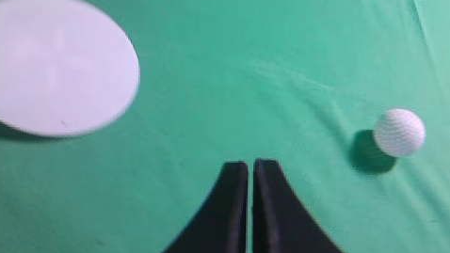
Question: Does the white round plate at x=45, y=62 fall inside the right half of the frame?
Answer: no

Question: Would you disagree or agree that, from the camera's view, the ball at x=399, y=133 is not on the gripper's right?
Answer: disagree

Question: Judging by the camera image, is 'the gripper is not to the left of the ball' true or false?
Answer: false

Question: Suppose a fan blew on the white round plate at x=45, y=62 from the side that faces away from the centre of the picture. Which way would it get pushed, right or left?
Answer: right

